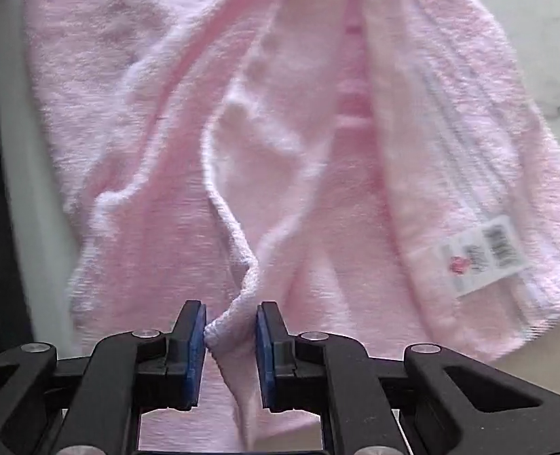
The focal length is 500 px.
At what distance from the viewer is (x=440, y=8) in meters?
0.30

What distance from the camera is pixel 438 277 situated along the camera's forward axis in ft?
0.85

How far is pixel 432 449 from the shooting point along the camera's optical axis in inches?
2.87

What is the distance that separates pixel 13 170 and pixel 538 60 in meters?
0.36

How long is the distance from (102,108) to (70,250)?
0.08 m

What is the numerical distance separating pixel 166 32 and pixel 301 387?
0.24 metres

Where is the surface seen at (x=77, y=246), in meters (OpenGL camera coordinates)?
(-0.111, -0.012, -0.265)

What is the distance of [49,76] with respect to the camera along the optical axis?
11.18 inches

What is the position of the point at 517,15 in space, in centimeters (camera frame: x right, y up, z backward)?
(18.3, 15.5, -32.9)

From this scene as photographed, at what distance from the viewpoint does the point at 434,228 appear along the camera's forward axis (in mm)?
265

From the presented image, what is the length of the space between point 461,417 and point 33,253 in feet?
0.84

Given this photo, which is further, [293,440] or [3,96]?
[3,96]

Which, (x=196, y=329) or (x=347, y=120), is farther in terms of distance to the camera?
(x=347, y=120)

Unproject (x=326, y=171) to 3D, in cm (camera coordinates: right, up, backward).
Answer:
(2.4, 2.9, -26.3)

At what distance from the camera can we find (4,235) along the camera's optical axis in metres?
0.69

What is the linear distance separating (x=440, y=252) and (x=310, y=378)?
0.18 metres

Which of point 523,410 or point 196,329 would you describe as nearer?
point 523,410

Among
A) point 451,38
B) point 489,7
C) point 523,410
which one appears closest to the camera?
point 523,410

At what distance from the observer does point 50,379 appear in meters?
0.08

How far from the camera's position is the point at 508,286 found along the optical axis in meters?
0.27

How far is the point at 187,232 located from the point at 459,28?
0.21 meters

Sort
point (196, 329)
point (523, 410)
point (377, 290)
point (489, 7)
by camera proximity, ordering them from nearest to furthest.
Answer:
point (523, 410)
point (196, 329)
point (377, 290)
point (489, 7)

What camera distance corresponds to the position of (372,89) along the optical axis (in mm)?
273
